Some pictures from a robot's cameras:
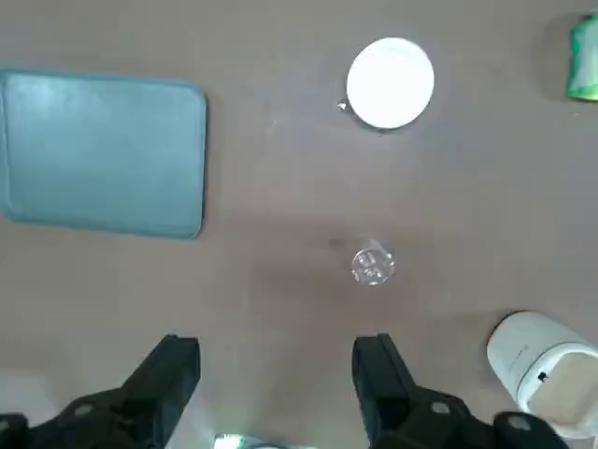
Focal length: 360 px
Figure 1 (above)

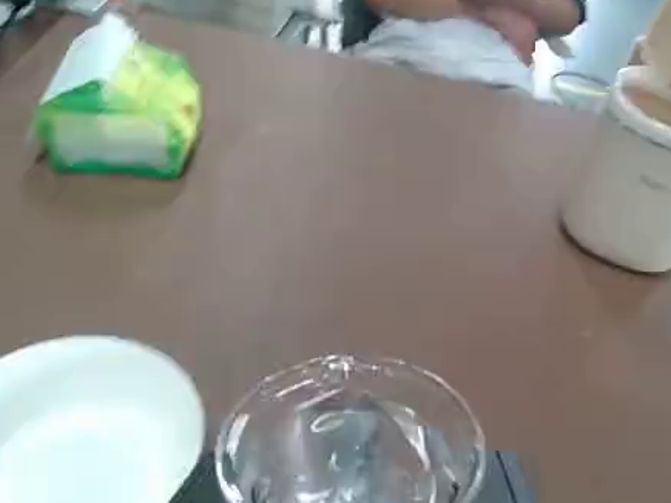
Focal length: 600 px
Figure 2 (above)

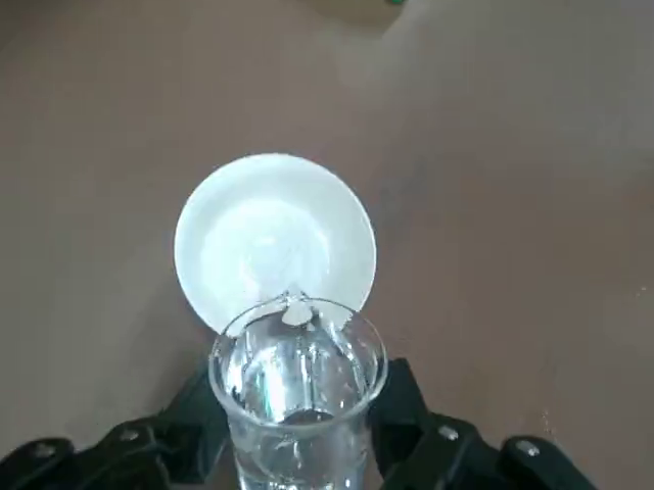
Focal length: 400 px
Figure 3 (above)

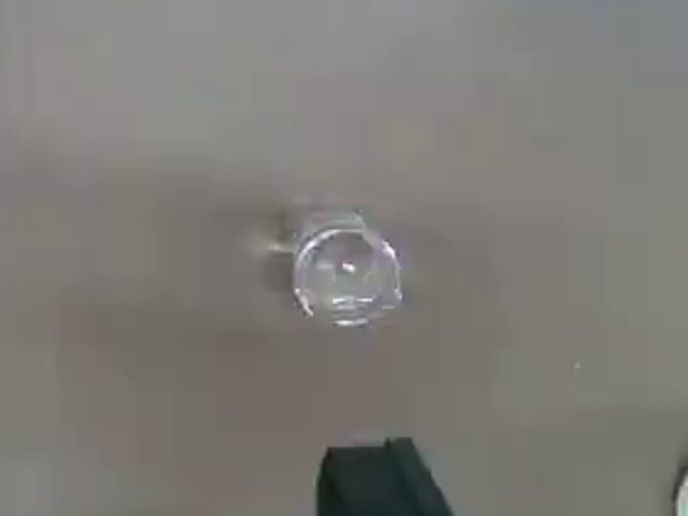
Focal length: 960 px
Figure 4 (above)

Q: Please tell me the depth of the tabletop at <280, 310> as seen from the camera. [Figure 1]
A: approx. 24.8in
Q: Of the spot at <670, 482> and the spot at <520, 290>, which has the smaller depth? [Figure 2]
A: the spot at <670, 482>
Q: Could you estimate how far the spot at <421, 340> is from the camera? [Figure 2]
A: approx. 16.4in
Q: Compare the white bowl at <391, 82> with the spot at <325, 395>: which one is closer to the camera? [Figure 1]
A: the white bowl at <391, 82>
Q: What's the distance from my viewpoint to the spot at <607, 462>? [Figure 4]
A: approx. 27.0in
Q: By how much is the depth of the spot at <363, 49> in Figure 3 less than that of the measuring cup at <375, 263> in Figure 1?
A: 10.4in
